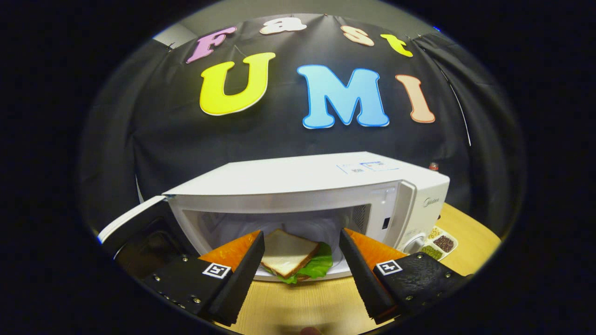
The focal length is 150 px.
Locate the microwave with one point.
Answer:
[307, 185]

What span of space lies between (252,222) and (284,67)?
617 millimetres

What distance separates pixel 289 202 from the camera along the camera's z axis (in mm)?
148

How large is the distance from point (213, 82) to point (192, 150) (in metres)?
0.331

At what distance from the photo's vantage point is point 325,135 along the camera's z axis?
0.498 metres

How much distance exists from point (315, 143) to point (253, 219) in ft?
1.115

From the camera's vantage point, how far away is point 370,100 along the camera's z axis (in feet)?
1.574

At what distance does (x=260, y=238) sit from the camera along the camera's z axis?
133 millimetres

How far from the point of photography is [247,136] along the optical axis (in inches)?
19.03

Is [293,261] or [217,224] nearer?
[293,261]

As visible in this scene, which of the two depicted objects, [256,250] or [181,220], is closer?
[256,250]

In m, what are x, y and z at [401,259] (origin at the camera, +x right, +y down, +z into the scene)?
(0.067, 0.067, 0.065)

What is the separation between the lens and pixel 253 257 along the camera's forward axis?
10.0 centimetres

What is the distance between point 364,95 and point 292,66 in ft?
1.016

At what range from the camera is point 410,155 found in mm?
514

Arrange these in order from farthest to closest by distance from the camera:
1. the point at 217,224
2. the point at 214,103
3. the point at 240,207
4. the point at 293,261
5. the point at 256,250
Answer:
the point at 214,103 > the point at 217,224 > the point at 293,261 > the point at 240,207 > the point at 256,250

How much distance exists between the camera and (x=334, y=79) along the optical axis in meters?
0.461

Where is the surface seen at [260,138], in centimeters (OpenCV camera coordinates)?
(-13.9, -12.6, 48.7)
